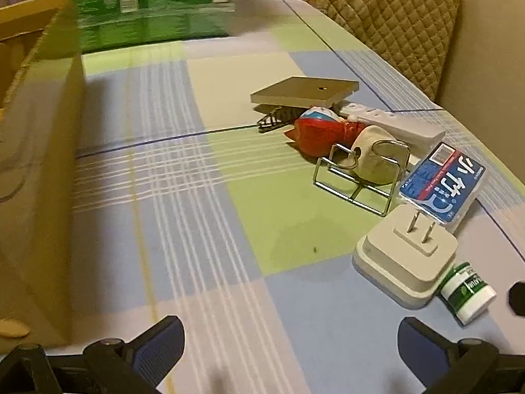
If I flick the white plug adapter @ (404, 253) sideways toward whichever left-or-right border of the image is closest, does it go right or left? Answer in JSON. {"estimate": "right"}
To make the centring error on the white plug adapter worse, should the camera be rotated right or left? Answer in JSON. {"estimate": "left"}
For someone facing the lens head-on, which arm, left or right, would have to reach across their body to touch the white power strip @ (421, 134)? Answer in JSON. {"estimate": "right"}
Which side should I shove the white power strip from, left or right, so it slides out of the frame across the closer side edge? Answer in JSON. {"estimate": "left"}
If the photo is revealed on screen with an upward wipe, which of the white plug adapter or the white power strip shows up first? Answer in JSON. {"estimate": "the white plug adapter"}
